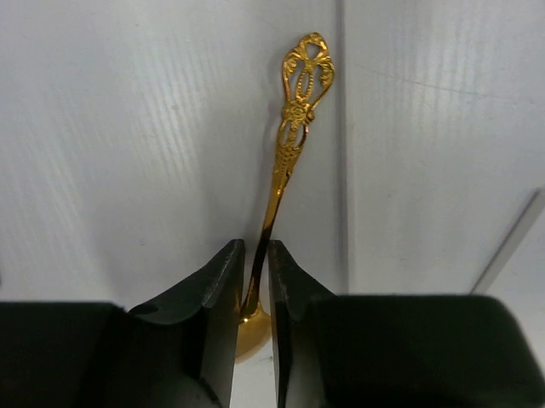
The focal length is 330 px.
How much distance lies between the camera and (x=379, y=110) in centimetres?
12.9

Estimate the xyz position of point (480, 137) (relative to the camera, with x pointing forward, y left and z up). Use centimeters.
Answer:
(13.5, -8.6, 3.0)

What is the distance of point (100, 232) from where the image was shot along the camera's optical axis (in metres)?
0.145

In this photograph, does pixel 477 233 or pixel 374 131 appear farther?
pixel 477 233

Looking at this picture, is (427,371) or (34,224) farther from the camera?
(34,224)

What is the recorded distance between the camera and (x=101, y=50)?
0.117 metres

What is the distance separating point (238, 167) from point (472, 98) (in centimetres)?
9.6

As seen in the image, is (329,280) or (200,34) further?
(329,280)

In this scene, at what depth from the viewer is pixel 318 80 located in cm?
12.2

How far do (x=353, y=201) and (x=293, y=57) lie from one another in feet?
0.208

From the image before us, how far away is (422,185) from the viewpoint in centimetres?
14.2

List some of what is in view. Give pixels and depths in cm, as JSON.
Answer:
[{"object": "gold spoon", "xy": [294, 127], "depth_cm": 12.7}, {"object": "white table", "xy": [102, 127], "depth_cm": 12.7}]

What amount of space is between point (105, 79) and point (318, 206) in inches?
3.80

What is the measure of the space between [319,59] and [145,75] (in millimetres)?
64

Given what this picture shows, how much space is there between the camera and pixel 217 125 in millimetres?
129

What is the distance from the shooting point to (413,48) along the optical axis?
0.396 ft

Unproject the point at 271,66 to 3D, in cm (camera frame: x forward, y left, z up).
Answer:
(12.1, -0.1, 5.2)

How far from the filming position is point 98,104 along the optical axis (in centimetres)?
12.4
